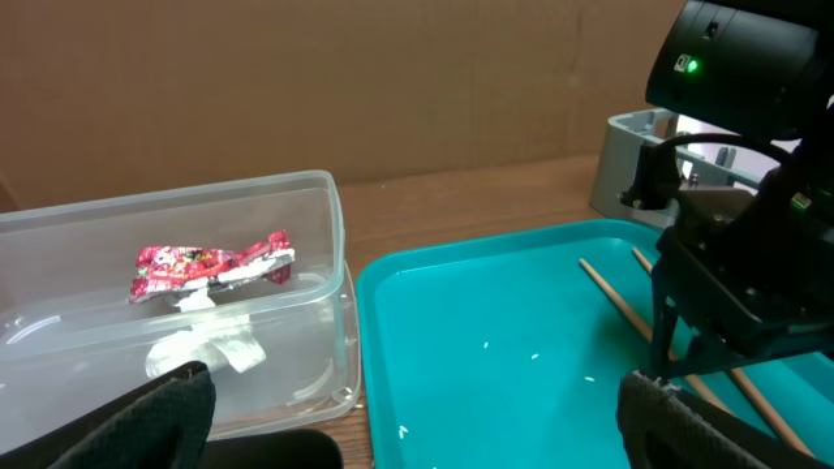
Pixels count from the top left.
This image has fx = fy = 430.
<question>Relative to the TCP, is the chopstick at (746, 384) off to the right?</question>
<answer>Yep</answer>
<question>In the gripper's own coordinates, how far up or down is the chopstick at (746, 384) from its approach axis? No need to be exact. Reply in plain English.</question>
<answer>Move 14 cm down.</answer>
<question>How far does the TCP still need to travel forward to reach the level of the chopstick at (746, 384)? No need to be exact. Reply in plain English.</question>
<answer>The chopstick at (746, 384): 13 cm.</answer>
